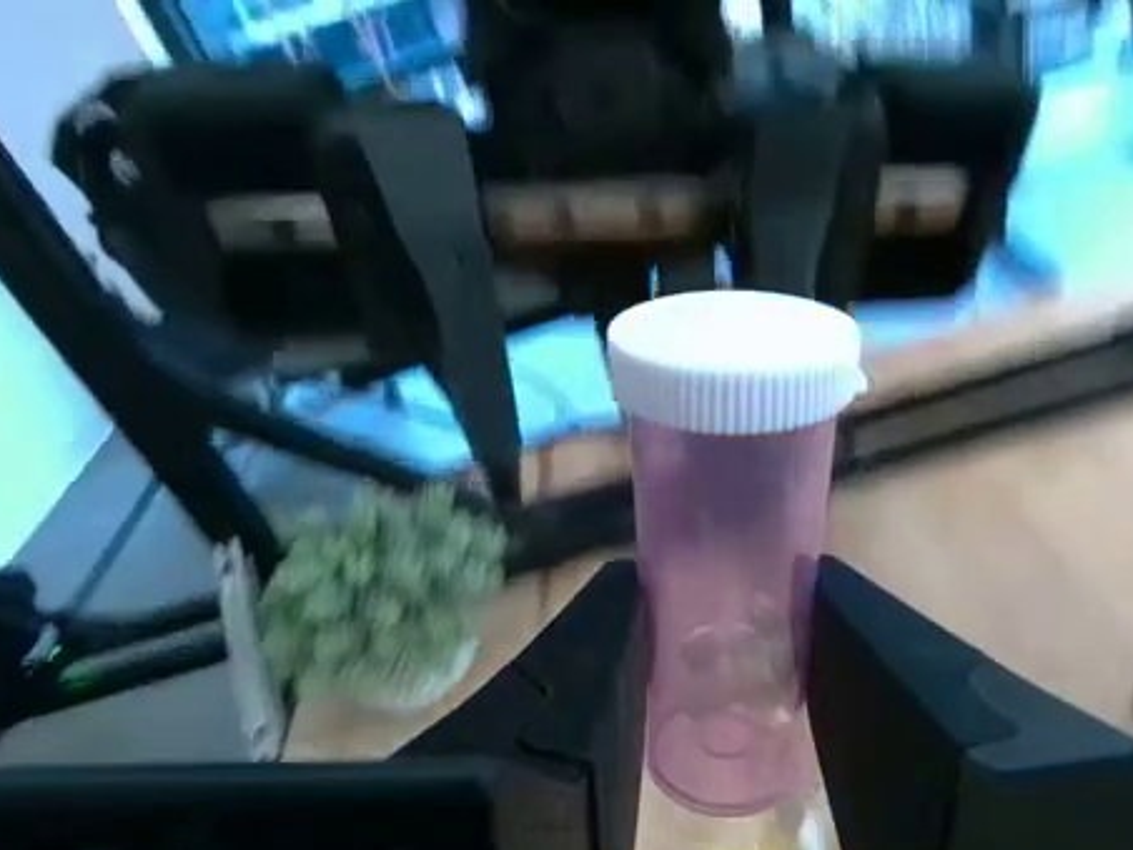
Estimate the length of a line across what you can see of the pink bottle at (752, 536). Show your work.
Physical size ~ 6.7 cm
Edge pixels: (729, 292), (777, 801)
Size in pixels = sqrt((777 - 729)**2 + (801 - 292)**2) = 511 px
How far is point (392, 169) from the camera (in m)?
0.150
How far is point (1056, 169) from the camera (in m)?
2.850
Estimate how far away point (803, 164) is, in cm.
16.1
